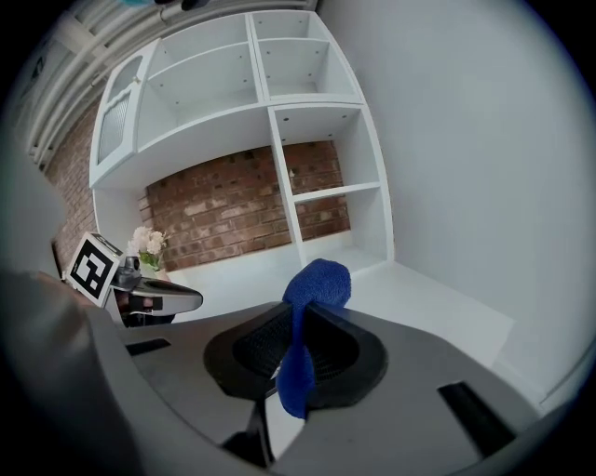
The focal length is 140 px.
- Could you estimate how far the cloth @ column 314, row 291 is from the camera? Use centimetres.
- Its depth is about 10.5 centimetres.
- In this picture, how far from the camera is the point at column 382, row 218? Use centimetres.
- Looks like 39.1 centimetres.
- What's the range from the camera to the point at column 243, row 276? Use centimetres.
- About 54.8 centimetres from the camera.
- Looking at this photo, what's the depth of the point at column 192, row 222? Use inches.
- Estimated at 22.5 inches.
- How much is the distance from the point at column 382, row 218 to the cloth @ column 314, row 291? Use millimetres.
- Approximately 382 millimetres.
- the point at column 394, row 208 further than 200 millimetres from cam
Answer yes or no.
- yes
